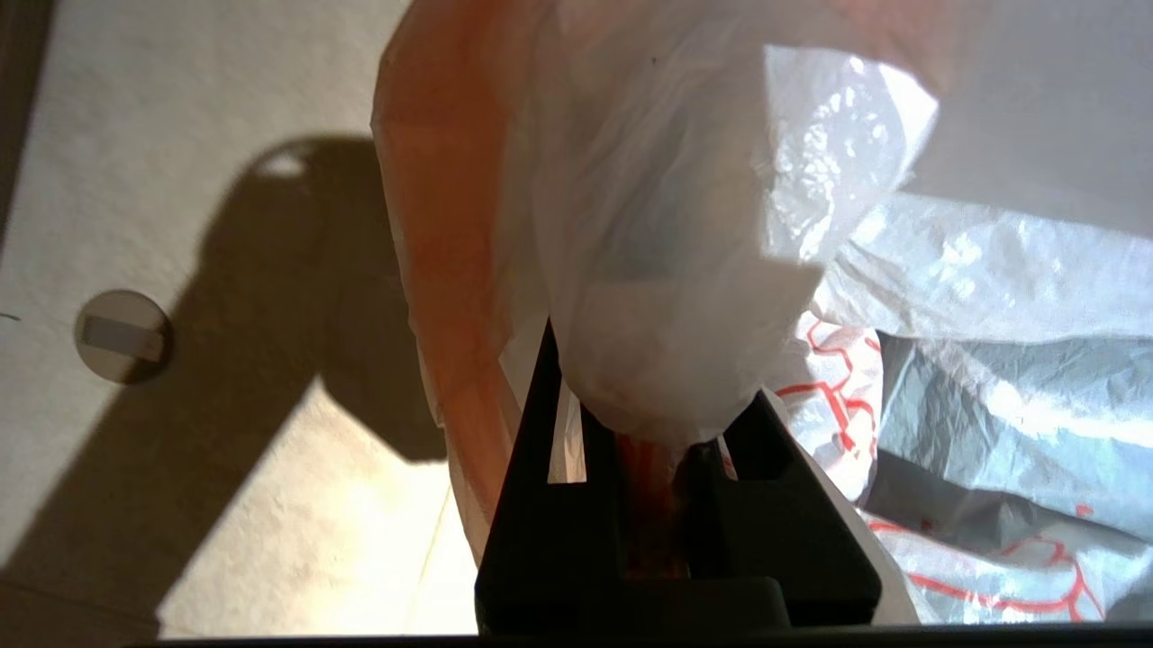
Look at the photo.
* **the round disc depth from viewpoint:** 375 millimeters.
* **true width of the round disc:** 63 millimeters.
